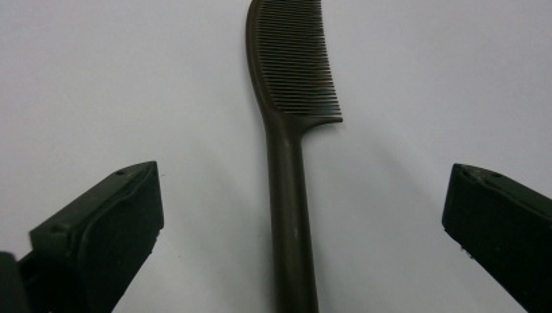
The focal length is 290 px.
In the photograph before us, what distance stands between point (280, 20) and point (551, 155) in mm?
191

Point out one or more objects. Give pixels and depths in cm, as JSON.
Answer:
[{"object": "comb", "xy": [289, 148], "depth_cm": 14.9}]

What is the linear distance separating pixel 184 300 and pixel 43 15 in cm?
18.8

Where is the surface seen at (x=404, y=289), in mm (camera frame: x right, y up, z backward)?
(66, -68, -149)

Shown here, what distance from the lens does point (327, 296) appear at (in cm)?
14.4

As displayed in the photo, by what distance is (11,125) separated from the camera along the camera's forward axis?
0.155m

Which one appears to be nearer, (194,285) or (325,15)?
(194,285)

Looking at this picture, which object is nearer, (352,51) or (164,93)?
(164,93)

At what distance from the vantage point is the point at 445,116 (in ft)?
0.598

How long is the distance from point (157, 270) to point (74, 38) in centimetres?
14.6

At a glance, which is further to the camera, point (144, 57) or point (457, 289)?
point (144, 57)

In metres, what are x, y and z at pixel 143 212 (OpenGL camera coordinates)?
(-0.034, -0.015, -0.076)

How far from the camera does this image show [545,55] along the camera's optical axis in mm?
206

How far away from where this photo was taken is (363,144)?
0.171 m

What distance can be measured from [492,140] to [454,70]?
0.052 metres

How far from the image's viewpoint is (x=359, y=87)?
0.599ft

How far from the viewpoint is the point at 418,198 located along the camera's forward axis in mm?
164

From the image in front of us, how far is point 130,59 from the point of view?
17.4 centimetres
